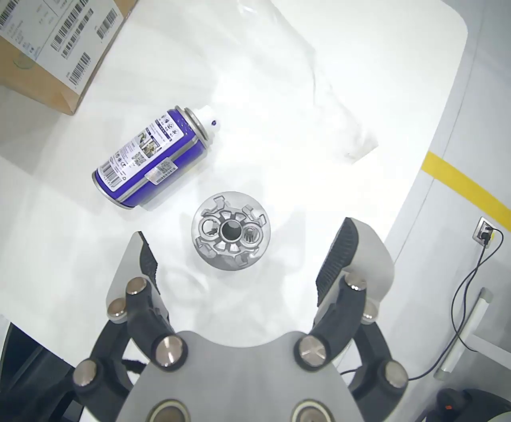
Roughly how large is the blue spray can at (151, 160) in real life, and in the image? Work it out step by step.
True span ~ 11.9 cm
Edge pixels: (107, 197), (212, 110)
Apparent span = sqrt((212 - 107)**2 + (197 - 110)**2) = 136 px
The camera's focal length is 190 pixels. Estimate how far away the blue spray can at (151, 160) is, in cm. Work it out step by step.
Distance = focal length * true span / apparent span = 190 * 11.9 / 136 = 16.6 cm
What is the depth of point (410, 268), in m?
0.793
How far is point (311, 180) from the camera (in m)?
0.197
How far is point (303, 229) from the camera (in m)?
0.197
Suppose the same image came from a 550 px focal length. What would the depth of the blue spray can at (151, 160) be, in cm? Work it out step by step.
Distance = focal length * true span / apparent span = 550 * 11.9 / 136 = 48.1 cm
